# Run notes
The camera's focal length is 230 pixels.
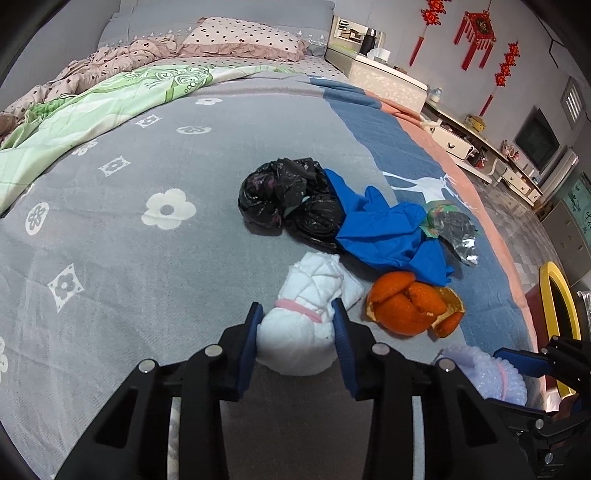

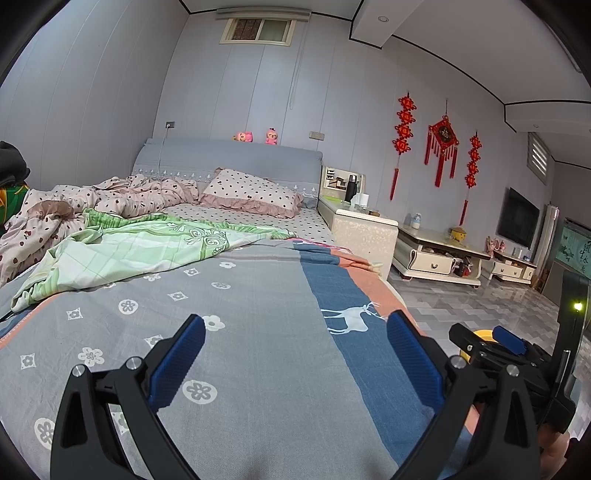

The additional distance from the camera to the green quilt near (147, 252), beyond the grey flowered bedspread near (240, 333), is 20.9 cm.
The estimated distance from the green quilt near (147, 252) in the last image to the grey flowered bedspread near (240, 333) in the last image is 43.5 cm.
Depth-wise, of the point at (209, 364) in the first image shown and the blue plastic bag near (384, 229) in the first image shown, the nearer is the point at (209, 364) in the first image shown.
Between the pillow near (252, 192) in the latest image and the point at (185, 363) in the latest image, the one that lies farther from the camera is the pillow near (252, 192) in the latest image.
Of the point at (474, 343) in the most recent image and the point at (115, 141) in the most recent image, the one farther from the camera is the point at (115, 141) in the most recent image.
